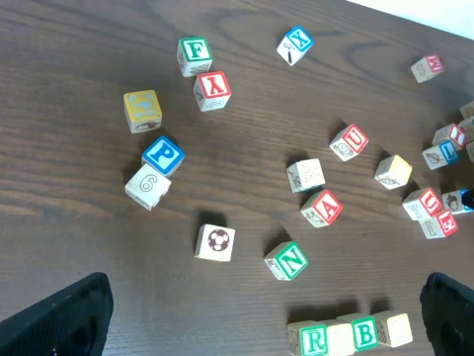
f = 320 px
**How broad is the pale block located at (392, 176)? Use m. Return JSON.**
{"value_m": 0.041}

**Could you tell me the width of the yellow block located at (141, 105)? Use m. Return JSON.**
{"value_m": 0.030}

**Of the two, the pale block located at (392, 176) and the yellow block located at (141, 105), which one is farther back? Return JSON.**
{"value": "pale block"}

